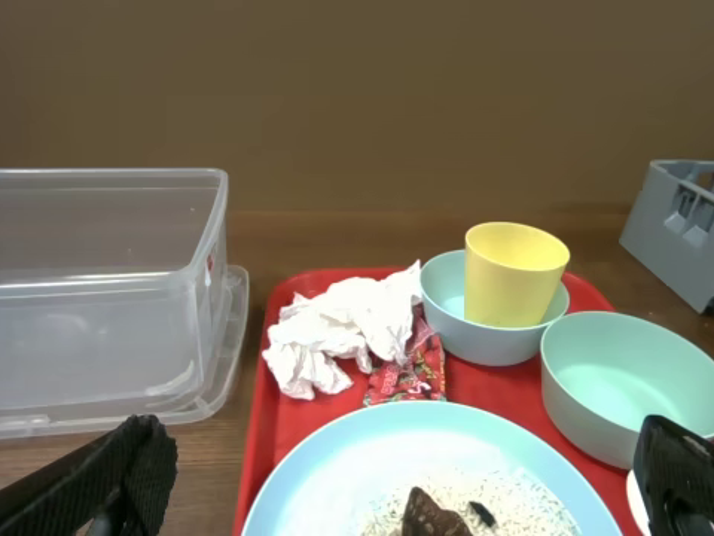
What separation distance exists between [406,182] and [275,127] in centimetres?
17.1

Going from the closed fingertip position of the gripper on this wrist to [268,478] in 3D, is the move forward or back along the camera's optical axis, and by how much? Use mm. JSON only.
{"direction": "forward", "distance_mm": 164}

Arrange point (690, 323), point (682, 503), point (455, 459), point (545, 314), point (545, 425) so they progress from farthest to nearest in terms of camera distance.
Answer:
point (690, 323) → point (545, 314) → point (545, 425) → point (455, 459) → point (682, 503)

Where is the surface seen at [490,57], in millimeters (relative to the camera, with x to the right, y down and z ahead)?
(154, -244, 545)

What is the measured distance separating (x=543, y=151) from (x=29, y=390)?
0.58 metres

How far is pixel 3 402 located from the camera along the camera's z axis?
324 millimetres

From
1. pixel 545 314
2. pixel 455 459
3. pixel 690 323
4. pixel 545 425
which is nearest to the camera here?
pixel 455 459

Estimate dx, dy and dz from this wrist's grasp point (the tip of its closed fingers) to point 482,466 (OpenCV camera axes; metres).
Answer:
(0.065, 0.082, 0.181)

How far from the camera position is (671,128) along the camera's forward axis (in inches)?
23.53

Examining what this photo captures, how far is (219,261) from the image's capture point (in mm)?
368

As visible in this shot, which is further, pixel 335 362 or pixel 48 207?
pixel 48 207

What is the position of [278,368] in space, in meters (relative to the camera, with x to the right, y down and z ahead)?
(-0.052, 0.068, 0.332)

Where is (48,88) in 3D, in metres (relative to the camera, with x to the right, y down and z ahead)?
(-0.323, -0.189, 0.539)

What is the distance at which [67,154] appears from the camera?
1.883ft

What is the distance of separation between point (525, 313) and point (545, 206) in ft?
1.17

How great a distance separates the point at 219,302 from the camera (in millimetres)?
383

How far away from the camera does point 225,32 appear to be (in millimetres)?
520

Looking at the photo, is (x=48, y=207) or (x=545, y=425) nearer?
(x=545, y=425)

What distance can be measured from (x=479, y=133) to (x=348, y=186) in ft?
0.58

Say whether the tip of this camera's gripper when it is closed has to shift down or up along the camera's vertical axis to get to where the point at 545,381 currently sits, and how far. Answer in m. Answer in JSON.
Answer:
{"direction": "down", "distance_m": 0.041}

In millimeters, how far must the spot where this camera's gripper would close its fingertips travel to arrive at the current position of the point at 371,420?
205

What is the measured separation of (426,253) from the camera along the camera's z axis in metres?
0.53

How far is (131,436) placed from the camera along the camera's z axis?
3.40 inches

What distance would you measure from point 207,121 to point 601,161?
1.634 ft

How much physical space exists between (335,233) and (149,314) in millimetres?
307

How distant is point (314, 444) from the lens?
27.7 cm

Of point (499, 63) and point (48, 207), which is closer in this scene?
point (48, 207)
